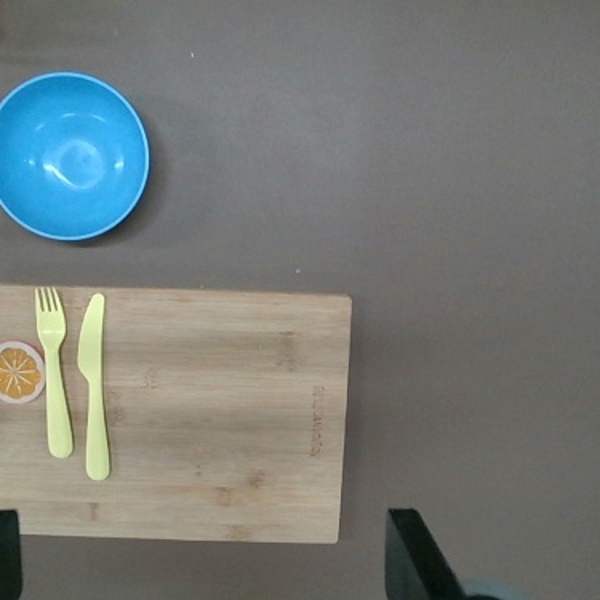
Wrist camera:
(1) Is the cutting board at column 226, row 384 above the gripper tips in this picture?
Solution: Yes.
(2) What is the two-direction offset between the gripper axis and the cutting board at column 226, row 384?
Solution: Shift 6 millimeters to the left and 61 millimeters down.
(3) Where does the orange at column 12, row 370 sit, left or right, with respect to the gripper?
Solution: Confirmed: left.
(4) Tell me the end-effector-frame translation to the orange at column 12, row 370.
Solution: The fingertips will meet the orange at column 12, row 370 after a gripper-frame move of 201 millimeters to the left, 47 millimeters down and 395 millimeters forward.
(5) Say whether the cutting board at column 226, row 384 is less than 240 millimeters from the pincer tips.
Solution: no
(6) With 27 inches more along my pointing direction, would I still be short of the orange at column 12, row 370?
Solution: no
